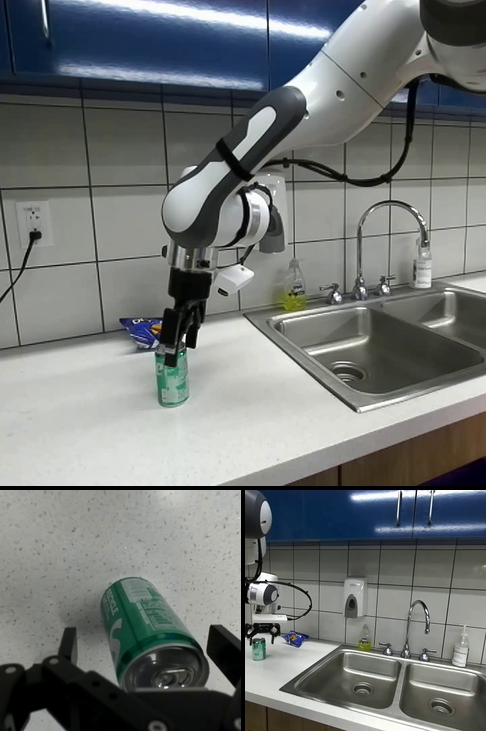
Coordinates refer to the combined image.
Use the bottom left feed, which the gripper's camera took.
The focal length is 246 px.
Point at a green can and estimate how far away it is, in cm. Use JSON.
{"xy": [149, 634], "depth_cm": 15.1}
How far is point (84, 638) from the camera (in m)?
0.26
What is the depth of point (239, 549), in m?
0.23
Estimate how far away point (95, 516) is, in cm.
20.2
